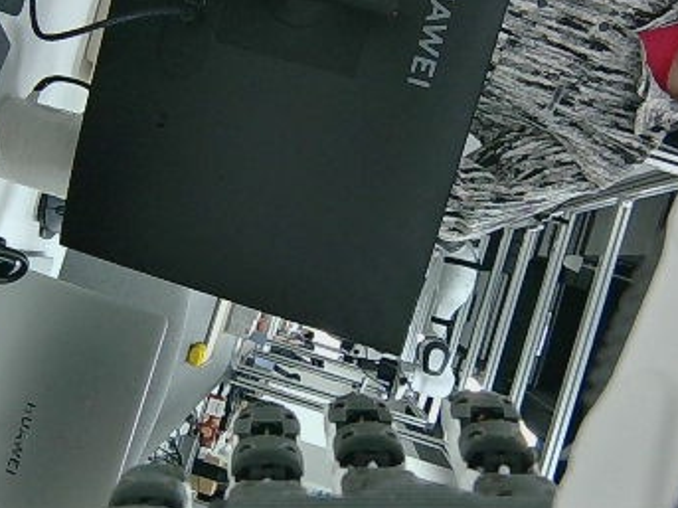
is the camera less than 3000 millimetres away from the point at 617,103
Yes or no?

Yes

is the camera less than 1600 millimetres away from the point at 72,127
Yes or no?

Yes

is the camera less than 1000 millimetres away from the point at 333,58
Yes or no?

Yes

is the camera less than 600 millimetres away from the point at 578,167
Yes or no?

No

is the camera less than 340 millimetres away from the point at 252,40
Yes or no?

No

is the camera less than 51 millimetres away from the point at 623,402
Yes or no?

No

